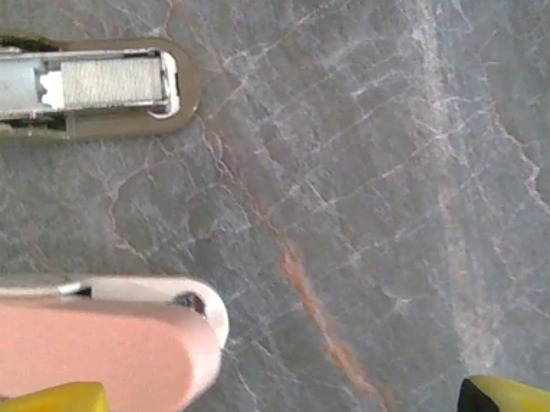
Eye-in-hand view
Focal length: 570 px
[request] Along the viewing direction, how far away is the spot at x=504, y=81? A rough figure will do.
[reply] around 0.18 m
[request] How far apart, point to point, are the spot at x=129, y=66 and the spot at x=504, y=81? A rough figure will do.
[reply] around 0.12 m
[request] What's the range from the camera to the spot at x=366, y=355? A rough figure will do.
[reply] around 0.18 m
